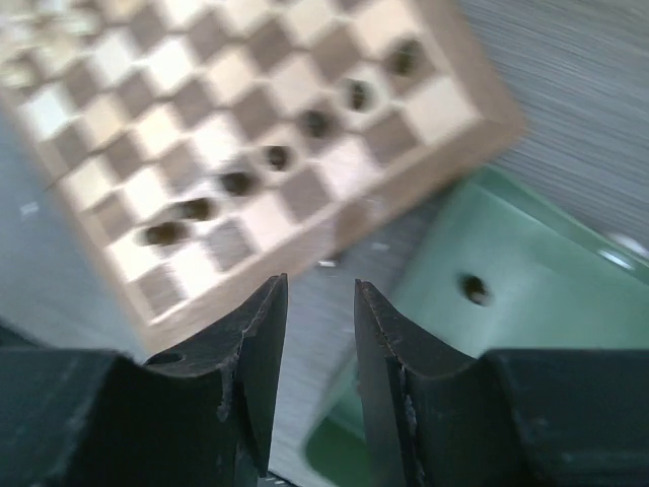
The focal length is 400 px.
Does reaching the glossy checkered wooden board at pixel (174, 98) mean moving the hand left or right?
Left

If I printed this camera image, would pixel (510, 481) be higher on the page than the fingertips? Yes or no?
No

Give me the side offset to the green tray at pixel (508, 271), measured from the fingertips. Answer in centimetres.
12.0cm to the right

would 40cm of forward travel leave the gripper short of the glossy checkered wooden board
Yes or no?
No

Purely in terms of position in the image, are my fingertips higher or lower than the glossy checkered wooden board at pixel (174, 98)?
Lower

